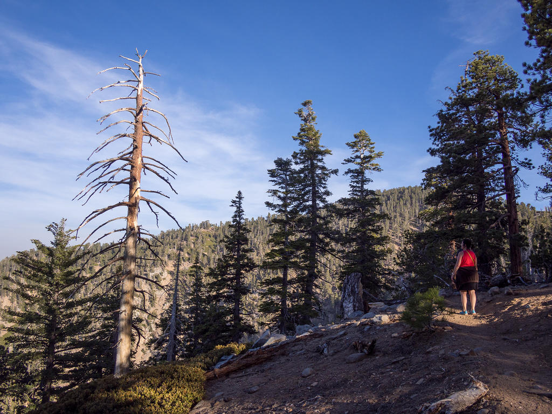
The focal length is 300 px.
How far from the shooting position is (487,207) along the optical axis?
16.2m

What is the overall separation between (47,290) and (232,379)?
71.3 feet

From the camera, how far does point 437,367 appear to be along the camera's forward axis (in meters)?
5.88

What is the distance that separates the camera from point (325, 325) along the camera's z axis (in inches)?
509

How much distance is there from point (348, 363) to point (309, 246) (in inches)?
655

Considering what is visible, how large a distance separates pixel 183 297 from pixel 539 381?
3349 centimetres

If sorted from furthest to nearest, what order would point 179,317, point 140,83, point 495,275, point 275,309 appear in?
point 179,317 → point 275,309 → point 495,275 → point 140,83

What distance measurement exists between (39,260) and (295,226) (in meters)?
20.5

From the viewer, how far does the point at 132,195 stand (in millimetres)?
10133

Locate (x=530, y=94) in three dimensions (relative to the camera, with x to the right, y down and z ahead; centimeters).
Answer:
(910, -403, 1085)

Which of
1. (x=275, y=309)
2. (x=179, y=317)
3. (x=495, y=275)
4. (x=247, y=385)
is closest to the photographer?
(x=247, y=385)

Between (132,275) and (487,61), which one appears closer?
(132,275)

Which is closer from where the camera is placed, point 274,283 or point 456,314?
point 456,314

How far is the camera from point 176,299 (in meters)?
22.6

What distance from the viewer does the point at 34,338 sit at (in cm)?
2347

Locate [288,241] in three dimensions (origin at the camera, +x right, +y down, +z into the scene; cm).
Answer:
(96, 260, 2306)

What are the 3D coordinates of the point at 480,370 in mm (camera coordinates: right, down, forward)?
(3533, 2824, 5262)

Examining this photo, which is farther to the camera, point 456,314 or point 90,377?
point 90,377

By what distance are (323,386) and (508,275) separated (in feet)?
34.7

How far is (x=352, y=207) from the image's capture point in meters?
26.7

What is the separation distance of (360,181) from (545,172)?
47.0 feet

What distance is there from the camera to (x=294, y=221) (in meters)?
25.0

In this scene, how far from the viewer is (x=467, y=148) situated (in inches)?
601
